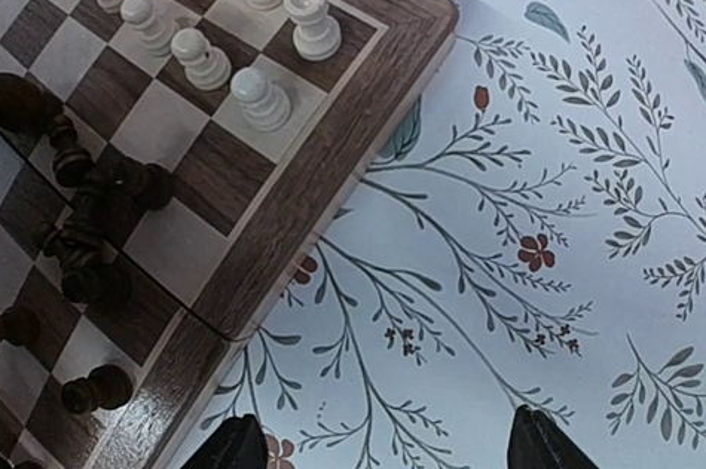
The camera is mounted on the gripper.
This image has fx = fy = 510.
Need the left-right offset of the board @ [211, 258] wrt the fingertips. In inches, please. A rough figure will do. Format: JSON Use signs: + is right.
Answer:
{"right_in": -2}
Quick check: fingertips to the board @ [211, 258], along the approach axis, how far, in inches? A rough figure will do. Format: JSON
Answer:
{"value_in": 3}
Tell me whether the jaws would still fall short of the dark pawn @ [104, 388] once pushed 3.4 inches along their axis. Format: JSON
Answer:
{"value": false}
Which way should the end effector shift to line up with the dark pawn @ [104, 388], left or right? Format: JSON
Answer:
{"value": "left"}
